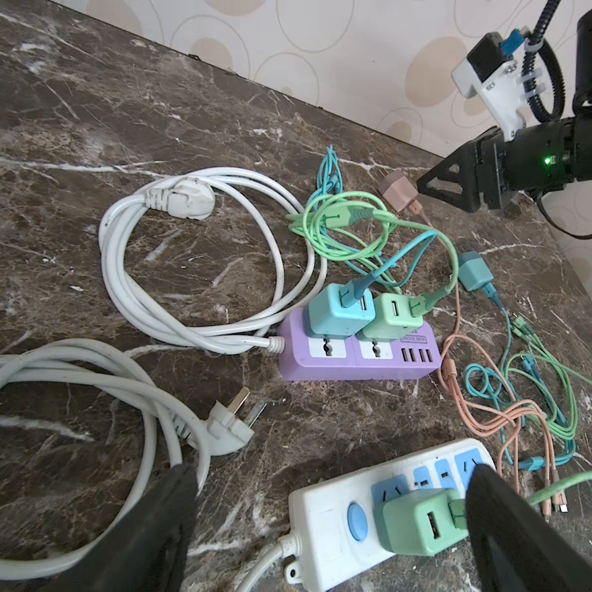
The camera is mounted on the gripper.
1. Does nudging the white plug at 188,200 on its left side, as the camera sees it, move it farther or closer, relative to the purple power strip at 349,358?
closer
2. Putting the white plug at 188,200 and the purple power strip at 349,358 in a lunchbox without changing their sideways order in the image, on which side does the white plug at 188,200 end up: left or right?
left
